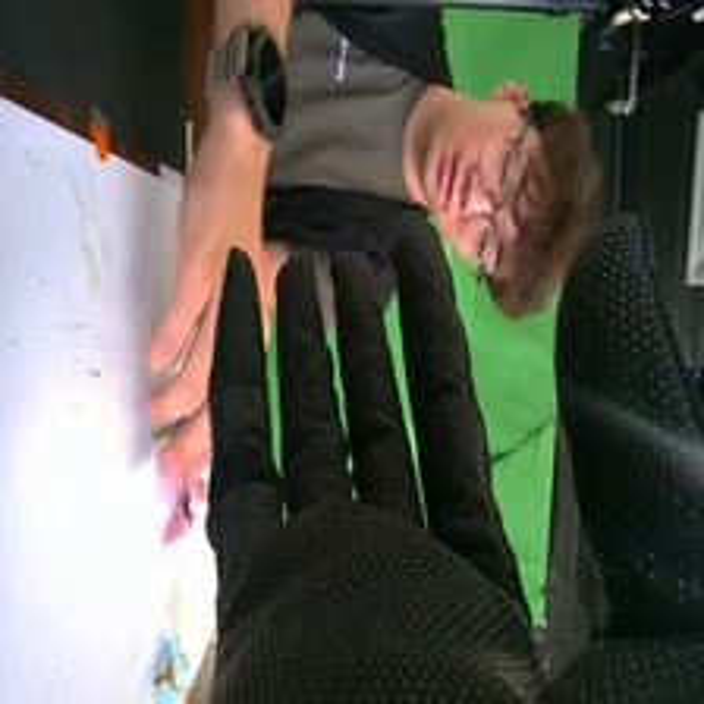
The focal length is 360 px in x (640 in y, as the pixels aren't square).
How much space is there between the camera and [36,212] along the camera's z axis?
0.188 metres

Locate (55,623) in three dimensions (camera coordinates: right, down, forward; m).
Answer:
(-0.172, 0.088, 0.201)

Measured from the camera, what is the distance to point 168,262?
0.320 meters

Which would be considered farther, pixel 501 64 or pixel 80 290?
pixel 501 64

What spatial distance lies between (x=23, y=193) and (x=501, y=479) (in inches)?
58.74

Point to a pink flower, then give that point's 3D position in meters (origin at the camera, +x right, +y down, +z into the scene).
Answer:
(177, 513), at (-0.168, 0.087, 0.334)

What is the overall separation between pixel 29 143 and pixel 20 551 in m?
0.119

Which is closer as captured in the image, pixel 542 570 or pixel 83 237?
pixel 83 237

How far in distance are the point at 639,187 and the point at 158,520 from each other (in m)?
2.793

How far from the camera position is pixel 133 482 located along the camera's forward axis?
27.2 centimetres

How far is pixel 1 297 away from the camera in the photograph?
172 millimetres

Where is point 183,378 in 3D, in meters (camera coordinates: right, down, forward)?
(-0.145, 0.014, 0.300)

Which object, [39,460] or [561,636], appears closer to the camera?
[39,460]

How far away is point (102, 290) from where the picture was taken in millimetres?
237

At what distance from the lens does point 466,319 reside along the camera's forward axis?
1.422m

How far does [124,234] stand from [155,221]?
0.042 metres

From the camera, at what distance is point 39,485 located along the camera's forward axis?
7.54 inches

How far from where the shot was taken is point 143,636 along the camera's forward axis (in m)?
0.284
